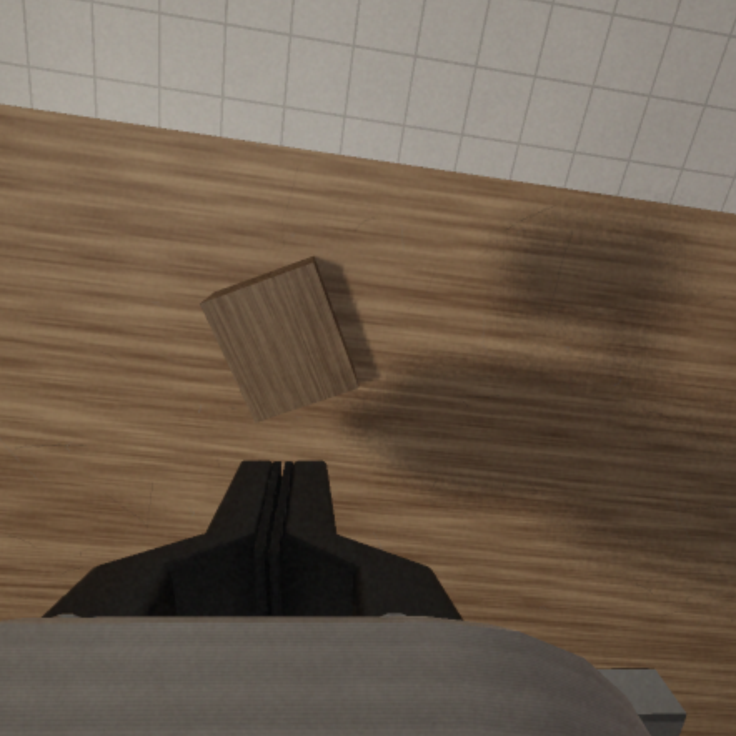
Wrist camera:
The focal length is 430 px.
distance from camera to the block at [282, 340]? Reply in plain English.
The camera is 16.5 cm from the block at [282, 340].
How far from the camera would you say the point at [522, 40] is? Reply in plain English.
It's 15.8 cm away.
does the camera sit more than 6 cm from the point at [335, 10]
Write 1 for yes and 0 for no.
1
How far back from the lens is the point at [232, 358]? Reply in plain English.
I'd say 16.5 cm.
